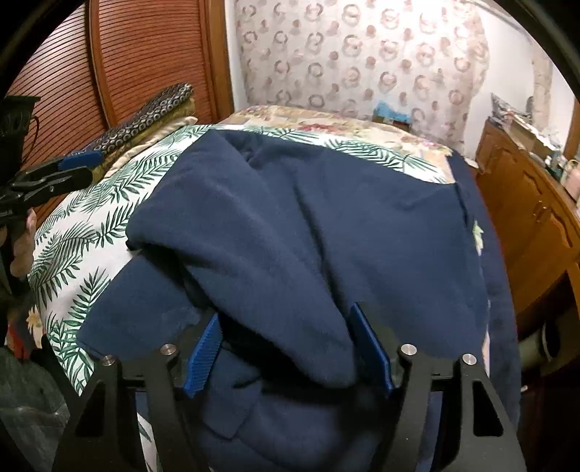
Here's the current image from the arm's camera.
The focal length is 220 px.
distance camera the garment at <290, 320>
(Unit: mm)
Approximately 100 mm.
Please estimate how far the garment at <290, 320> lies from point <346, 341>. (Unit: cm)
Best guess: 3.0 cm.
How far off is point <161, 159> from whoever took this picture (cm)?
Close to 34.2 cm.
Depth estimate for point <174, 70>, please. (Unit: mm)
Its depth is about 764 mm.
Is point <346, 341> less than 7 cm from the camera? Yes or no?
No.
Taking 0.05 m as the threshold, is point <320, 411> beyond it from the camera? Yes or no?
Yes.
